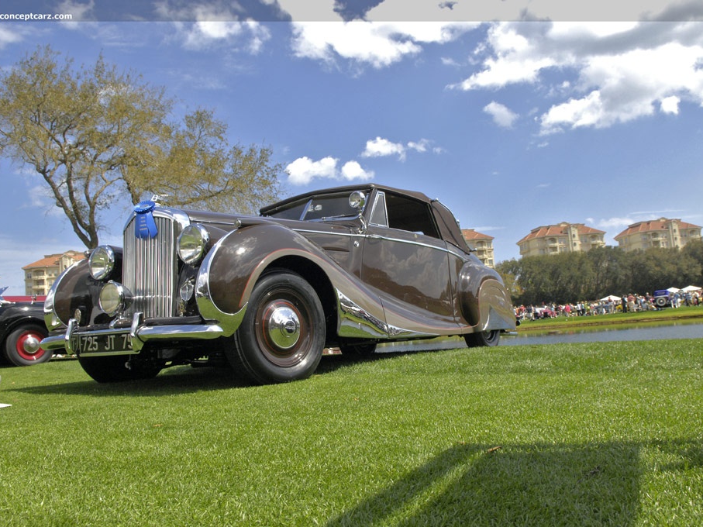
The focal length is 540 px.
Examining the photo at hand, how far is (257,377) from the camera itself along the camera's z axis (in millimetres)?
4595

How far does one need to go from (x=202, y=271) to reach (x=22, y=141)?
670 inches

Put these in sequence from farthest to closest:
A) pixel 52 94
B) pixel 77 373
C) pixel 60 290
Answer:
pixel 52 94 > pixel 77 373 > pixel 60 290

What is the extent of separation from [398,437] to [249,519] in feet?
3.24

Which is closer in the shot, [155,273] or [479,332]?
[155,273]

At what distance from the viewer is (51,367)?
8756mm

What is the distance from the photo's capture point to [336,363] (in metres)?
6.39

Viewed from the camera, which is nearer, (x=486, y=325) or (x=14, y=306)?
(x=486, y=325)

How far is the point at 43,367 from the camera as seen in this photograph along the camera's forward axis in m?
8.92

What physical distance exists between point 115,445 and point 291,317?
232 cm

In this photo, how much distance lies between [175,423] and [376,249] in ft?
11.2

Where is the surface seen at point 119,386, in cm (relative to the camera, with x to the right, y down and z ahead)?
(-228, 121, 540)

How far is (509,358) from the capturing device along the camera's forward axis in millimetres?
5332

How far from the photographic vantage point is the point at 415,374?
4.95 m

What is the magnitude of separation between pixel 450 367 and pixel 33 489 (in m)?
3.80

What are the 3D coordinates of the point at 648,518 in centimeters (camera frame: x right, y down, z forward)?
(81, 69, 145)

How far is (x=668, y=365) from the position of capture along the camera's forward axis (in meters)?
4.36

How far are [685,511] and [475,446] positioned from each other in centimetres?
87

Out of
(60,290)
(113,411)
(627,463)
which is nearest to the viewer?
(627,463)

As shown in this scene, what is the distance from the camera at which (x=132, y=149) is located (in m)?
18.9

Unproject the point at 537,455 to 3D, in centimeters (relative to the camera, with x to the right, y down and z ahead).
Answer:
(71, 73, 203)

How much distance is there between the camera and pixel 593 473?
1798 mm

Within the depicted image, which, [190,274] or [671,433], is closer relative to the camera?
[671,433]
